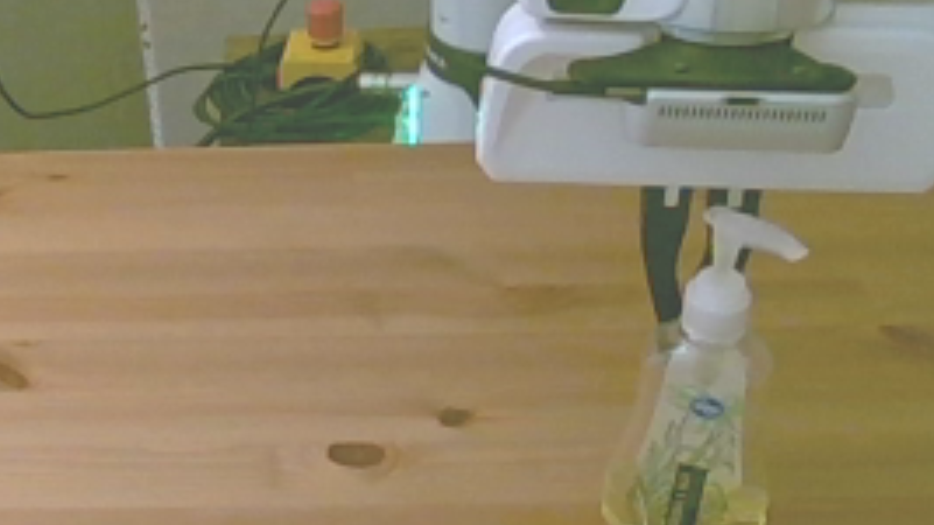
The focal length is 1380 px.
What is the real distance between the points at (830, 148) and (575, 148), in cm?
10.5
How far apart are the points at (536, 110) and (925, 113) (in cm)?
15.7
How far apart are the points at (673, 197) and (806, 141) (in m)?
0.060
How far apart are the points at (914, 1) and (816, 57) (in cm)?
4.5
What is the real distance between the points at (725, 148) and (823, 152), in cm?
4.0
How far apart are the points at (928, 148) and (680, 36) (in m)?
0.116
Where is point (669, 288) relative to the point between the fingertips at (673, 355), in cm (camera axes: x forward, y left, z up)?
-2.8, 0.9, 3.2
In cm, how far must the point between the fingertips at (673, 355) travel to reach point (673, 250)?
6.3
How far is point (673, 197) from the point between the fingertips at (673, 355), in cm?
8.9
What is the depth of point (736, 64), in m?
0.555
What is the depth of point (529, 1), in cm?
55.3
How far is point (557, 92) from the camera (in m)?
0.586
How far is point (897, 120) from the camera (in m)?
0.570
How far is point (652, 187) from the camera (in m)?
0.606
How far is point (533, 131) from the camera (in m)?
0.593
